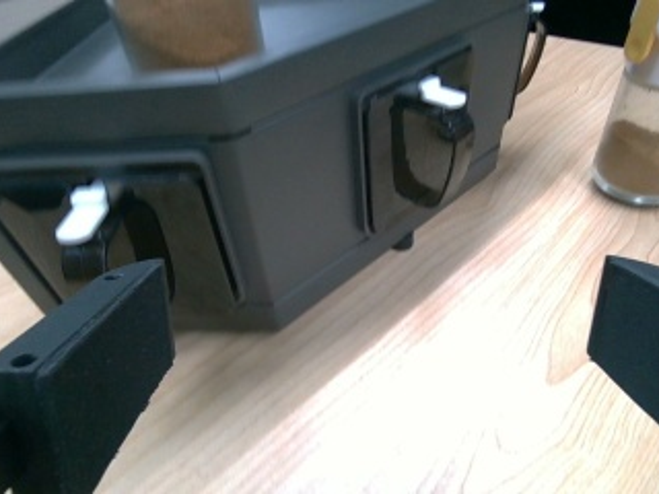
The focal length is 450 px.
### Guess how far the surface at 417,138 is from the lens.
About 17.8 cm

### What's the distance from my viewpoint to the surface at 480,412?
About 16.2 cm

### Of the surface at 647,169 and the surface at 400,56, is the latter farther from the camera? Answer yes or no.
No

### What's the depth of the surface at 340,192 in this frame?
About 17.7 cm

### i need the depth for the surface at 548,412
About 16.0 cm

